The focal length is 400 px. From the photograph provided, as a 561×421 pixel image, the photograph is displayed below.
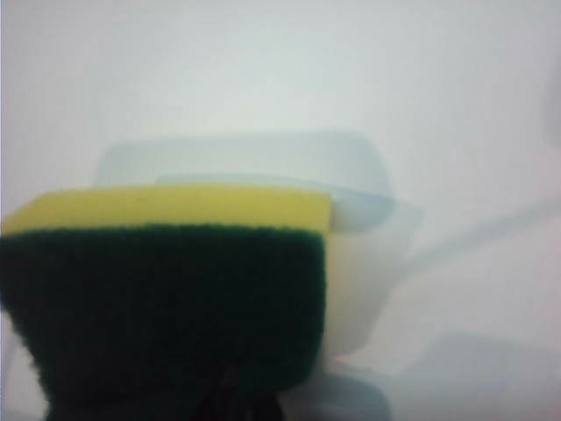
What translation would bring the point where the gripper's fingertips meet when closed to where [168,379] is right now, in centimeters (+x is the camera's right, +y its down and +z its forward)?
(-1.9, 0.4, 0.1)

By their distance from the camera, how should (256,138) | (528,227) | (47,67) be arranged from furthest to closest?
(47,67) → (256,138) → (528,227)

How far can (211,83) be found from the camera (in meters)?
0.115

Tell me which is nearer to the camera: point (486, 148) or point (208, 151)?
point (486, 148)

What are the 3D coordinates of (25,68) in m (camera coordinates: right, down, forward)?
(-0.092, -0.050, 0.141)

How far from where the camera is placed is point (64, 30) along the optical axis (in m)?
0.134

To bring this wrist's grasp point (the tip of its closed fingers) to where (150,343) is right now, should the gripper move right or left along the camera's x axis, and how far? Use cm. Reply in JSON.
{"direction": "left", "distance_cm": 2.3}

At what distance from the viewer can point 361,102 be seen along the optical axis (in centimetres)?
10.0

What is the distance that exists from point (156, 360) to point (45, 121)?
0.310 ft

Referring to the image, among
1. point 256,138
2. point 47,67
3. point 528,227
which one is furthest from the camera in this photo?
point 47,67

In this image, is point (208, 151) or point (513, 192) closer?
point (513, 192)

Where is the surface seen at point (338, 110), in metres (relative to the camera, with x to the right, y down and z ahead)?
(0.014, -0.025, 0.102)

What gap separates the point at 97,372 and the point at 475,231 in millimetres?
95

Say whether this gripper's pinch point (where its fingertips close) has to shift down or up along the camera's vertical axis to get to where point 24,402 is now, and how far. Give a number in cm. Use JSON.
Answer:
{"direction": "down", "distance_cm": 3.3}

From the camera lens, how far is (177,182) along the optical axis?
0.390 feet

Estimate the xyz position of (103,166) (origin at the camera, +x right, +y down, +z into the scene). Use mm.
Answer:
(-59, -14, 129)

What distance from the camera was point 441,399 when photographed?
94 millimetres

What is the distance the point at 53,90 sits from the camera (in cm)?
13.6

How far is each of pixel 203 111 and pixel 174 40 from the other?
24 millimetres

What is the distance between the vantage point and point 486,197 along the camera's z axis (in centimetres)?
9.0

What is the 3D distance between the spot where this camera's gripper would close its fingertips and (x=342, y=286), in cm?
3.0

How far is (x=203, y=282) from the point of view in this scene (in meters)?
0.088

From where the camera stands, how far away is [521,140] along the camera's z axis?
0.088 meters

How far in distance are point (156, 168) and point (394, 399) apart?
0.092m

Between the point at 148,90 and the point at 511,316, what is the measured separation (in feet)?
0.377

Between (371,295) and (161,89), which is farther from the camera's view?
(161,89)

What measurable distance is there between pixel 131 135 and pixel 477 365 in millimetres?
114
